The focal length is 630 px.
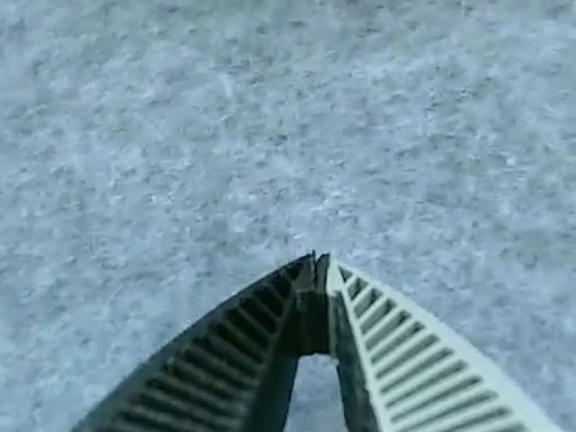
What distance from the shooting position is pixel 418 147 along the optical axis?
5.55 inches

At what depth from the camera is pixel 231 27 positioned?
0.503ft

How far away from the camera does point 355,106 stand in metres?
0.145

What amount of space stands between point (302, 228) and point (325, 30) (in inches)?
1.88

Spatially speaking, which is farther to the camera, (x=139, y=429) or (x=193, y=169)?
(x=193, y=169)

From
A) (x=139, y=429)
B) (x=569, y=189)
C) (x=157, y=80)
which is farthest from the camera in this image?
(x=157, y=80)

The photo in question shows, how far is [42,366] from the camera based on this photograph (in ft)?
0.508

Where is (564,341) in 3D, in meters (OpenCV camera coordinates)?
(0.058, 0.027, 0.130)

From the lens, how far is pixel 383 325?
10.6cm

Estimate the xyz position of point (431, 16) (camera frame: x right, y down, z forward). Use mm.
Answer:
(33, -47, 143)

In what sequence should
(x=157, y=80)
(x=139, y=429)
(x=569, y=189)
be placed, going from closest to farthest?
(x=139, y=429)
(x=569, y=189)
(x=157, y=80)

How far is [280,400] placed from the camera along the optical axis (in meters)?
0.110

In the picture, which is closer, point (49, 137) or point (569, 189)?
point (569, 189)

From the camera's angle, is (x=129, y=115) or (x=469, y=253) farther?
(x=129, y=115)

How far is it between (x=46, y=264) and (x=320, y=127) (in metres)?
0.073

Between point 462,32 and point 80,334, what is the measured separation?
0.371 feet

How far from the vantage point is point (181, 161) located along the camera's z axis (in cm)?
15.3

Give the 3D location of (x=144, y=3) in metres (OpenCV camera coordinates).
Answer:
(-0.036, -0.053, 0.159)

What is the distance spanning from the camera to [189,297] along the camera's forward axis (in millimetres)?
149

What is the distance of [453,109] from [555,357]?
2.28 inches

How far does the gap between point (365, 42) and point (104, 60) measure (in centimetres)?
6.5

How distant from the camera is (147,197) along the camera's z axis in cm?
15.4

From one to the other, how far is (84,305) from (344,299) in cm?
7.0
